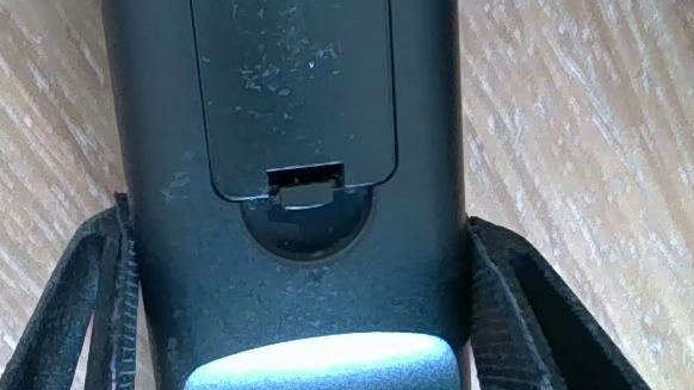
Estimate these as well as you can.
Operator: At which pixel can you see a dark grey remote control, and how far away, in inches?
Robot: (291, 0), 3.7 in
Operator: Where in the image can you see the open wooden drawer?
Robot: There isn't an open wooden drawer in this view.
